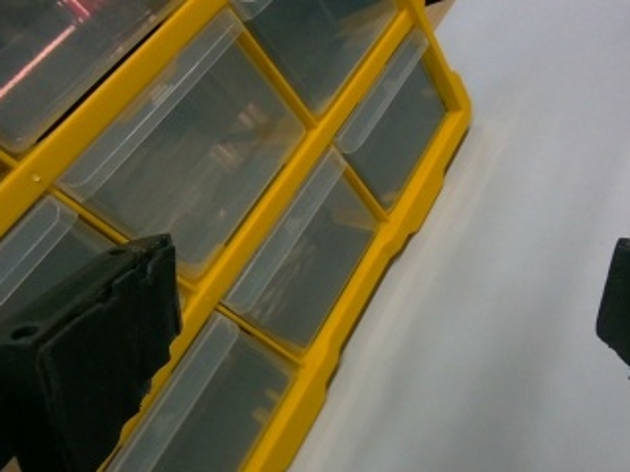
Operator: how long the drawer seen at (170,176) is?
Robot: 4.4 in.
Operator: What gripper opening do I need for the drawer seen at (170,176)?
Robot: Something like 3.1 in.
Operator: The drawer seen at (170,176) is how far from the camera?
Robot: Close to 8.2 in.
